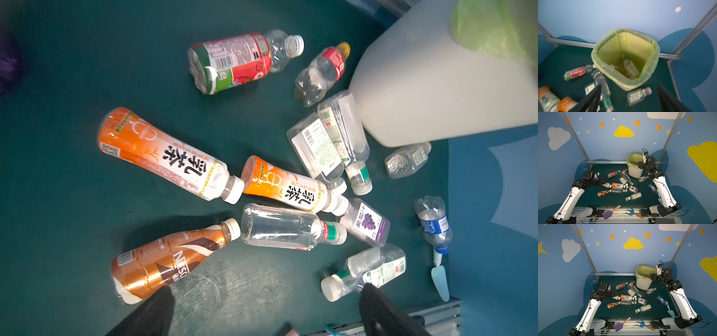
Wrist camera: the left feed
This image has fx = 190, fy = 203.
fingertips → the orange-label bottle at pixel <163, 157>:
0.21 m.
